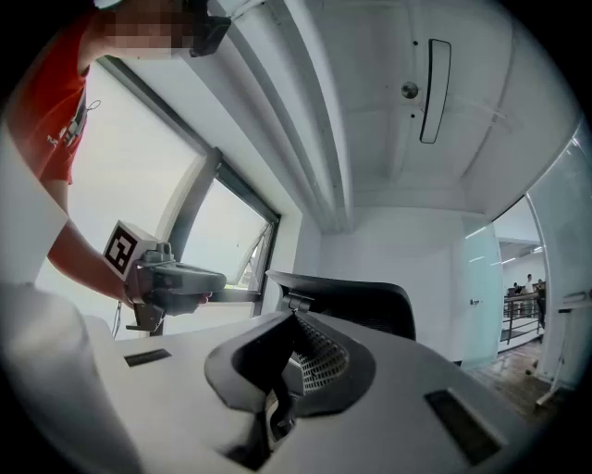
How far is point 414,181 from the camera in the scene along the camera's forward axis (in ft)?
7.36

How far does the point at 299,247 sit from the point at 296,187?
641 millimetres

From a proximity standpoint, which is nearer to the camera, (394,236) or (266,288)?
(266,288)

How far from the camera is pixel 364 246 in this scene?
2.22 m

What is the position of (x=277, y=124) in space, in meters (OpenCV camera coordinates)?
(-0.142, -0.819, 0.860)

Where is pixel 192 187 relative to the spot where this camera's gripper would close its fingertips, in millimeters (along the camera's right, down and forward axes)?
(-645, -360, 630)

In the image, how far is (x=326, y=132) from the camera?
4.756ft

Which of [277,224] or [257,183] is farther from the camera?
[277,224]

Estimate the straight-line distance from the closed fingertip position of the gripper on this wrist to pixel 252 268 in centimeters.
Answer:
150.4

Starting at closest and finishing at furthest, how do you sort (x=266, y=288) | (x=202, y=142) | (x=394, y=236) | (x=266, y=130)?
(x=202, y=142) < (x=266, y=130) < (x=266, y=288) < (x=394, y=236)

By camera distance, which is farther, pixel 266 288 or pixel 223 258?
pixel 266 288

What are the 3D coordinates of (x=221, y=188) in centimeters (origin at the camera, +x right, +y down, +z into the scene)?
(-60.9, -38.9, 102.7)

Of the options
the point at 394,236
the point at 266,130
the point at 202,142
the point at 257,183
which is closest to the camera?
the point at 202,142

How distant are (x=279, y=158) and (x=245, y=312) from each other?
61.45 inches

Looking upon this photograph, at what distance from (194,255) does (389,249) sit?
2567 millimetres

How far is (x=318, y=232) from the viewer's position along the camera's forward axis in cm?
229.2

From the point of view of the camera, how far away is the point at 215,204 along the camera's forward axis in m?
1.01

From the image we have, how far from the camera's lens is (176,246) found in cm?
67.0

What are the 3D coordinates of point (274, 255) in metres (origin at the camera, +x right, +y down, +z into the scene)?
(-0.241, 0.216, 1.497)

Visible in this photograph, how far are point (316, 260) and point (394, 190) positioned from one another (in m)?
2.08

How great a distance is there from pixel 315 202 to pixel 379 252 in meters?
1.38

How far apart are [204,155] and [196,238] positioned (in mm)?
602

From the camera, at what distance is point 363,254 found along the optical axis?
7.169 feet

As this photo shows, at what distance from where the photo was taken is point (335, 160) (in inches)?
71.57

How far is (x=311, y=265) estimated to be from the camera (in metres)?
1.94

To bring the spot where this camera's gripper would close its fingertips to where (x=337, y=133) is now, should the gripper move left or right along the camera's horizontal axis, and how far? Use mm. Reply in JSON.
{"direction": "right", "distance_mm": 305}

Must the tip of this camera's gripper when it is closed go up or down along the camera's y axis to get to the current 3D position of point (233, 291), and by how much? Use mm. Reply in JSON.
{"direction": "down", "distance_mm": 455}
